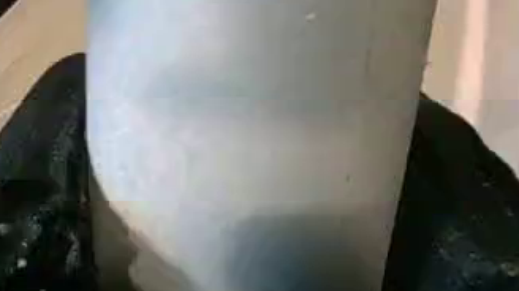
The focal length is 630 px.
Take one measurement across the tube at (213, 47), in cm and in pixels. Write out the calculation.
True size ≈ 3.8 cm
Edges: (89, 47), (426, 47)
Apparent size = 426 − 89 = 337 px
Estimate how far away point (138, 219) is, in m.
0.073
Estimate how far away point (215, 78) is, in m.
0.063
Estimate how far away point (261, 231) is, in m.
0.069
